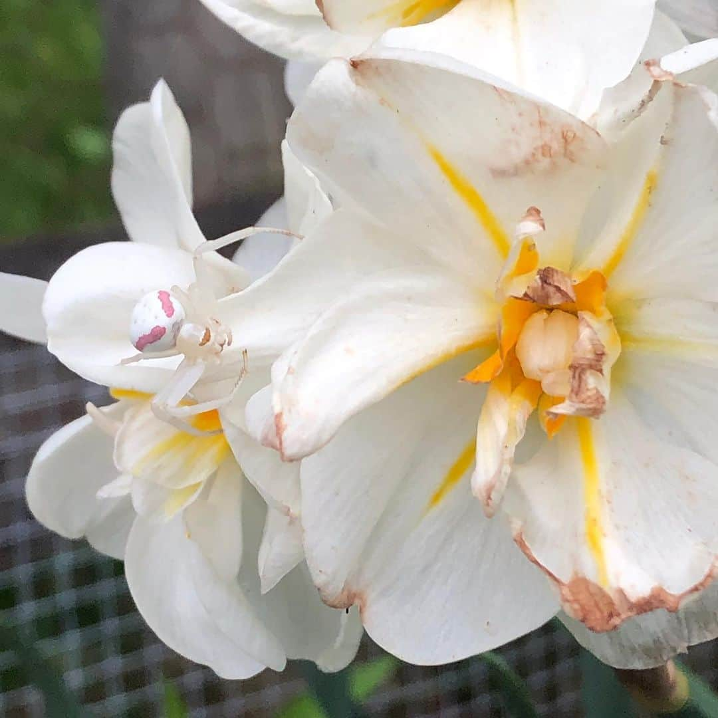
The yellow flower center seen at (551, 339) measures 0.013 m across.
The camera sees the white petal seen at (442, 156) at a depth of 0.109 m.
